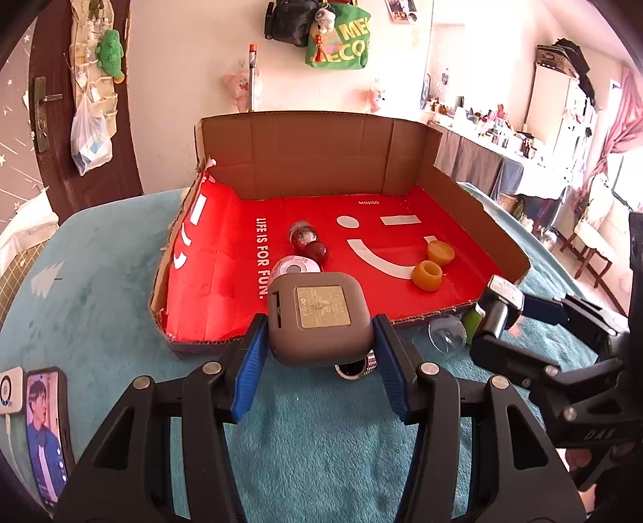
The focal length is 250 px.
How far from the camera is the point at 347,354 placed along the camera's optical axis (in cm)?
10.2

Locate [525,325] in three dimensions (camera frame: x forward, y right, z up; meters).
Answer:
(0.220, 0.256, -0.085)

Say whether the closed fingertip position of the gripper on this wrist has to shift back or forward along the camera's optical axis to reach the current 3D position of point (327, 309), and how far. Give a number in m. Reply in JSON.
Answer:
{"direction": "back", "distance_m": 0.020}

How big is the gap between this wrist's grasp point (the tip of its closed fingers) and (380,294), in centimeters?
13.2

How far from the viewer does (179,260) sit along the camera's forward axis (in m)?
0.207

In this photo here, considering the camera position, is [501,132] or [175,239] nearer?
[175,239]

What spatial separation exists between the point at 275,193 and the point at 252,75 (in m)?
0.977

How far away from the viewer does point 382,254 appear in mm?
296

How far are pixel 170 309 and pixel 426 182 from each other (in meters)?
0.404

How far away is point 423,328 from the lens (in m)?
0.221

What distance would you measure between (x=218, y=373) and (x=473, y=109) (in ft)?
6.719

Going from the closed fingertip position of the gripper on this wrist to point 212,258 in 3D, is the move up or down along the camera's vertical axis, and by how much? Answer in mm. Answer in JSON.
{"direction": "up", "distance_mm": 33}

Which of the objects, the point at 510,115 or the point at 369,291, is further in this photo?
the point at 510,115

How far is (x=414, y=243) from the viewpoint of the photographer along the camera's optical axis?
0.322 meters

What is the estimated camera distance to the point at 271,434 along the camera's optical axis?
14.1 cm

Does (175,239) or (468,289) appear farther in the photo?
(468,289)

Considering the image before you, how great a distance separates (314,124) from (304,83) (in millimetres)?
1074

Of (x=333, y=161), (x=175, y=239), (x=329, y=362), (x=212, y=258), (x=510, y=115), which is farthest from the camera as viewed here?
(x=510, y=115)

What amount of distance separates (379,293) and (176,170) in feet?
4.714

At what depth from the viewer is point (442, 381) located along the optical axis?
0.066 metres

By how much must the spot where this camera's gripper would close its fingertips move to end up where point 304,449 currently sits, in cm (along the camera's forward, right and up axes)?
(0.4, -1.0, -9.9)

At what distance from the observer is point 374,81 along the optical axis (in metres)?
1.164

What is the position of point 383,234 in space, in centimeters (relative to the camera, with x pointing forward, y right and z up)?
(33.4, 8.9, 3.1)

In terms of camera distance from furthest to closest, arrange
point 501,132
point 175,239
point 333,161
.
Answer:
point 501,132 → point 333,161 → point 175,239

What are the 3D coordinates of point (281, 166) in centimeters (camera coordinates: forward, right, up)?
(34.9, -5.6, 13.4)

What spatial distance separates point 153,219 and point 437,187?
455 mm

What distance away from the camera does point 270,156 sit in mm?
335
